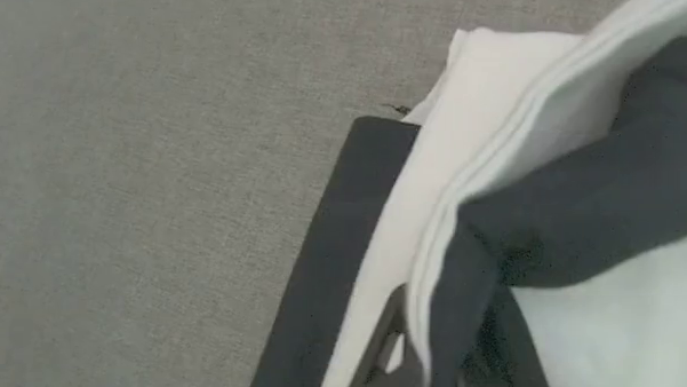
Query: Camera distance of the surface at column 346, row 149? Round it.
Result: About 24 cm.
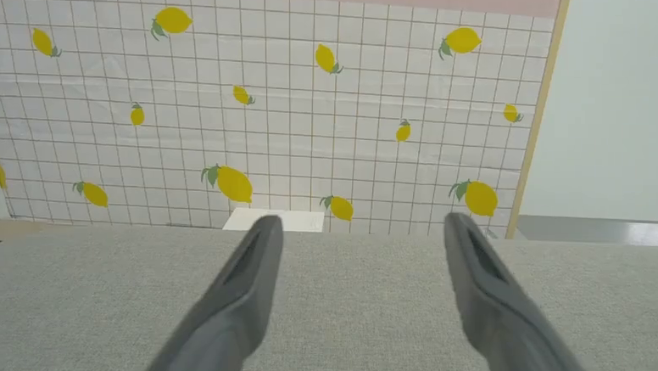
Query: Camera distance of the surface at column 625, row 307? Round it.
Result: About 37 cm.
